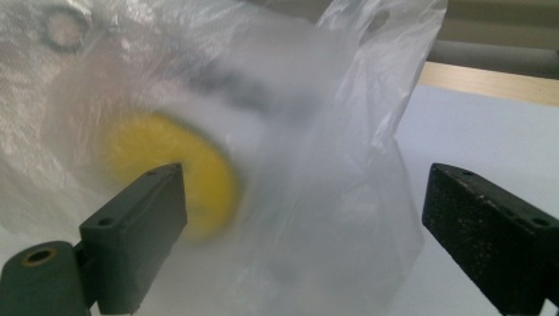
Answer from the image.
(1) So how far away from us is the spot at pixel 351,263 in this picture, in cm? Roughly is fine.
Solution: 21
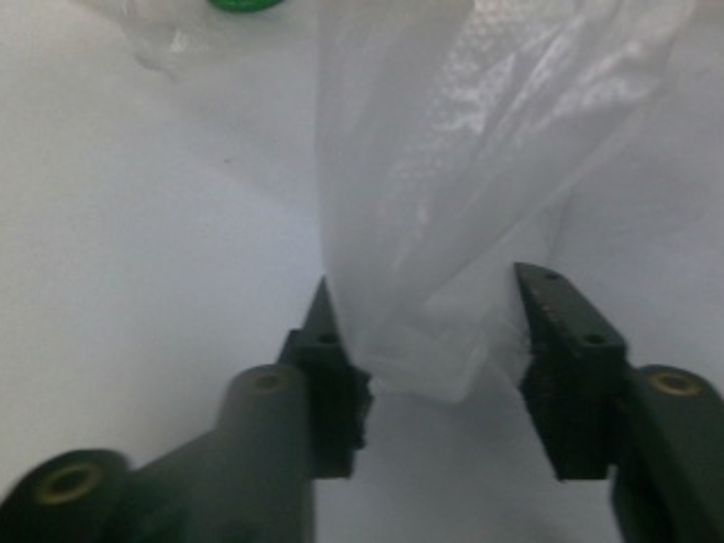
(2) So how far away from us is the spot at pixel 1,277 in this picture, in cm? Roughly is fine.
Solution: 15
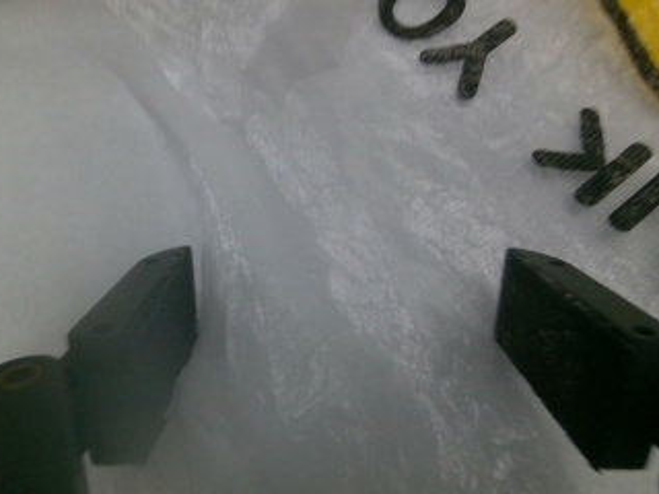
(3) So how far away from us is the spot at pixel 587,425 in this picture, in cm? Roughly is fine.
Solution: 7
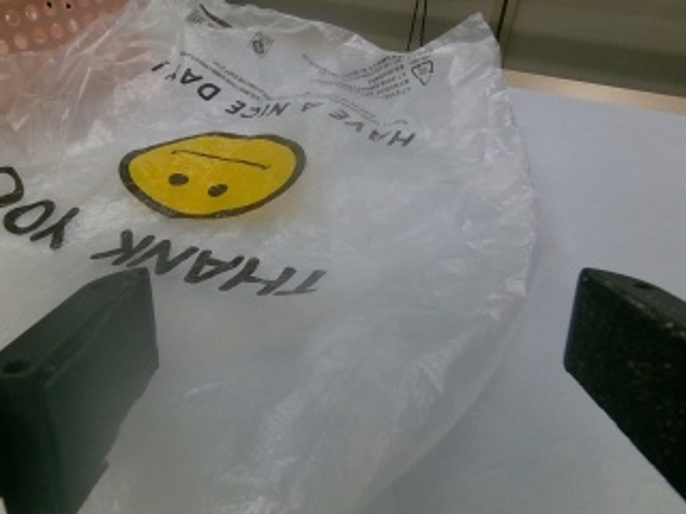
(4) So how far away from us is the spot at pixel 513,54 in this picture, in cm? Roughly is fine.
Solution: 140
